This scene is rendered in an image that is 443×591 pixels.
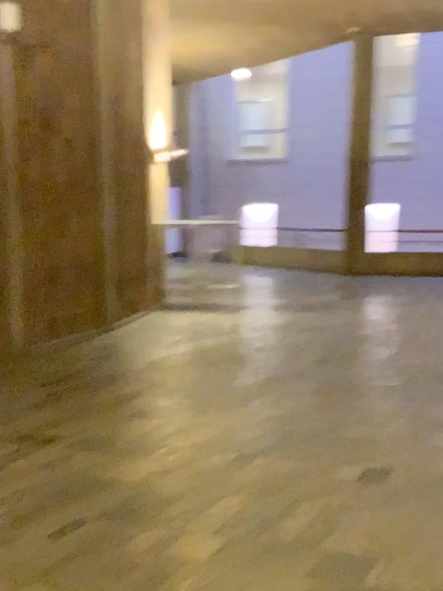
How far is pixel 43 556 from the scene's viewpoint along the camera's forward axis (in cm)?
362

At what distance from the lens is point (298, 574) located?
3.46m

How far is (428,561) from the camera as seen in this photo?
361 centimetres

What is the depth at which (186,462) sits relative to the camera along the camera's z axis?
4.89 metres

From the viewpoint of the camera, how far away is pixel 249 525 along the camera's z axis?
4012 millimetres
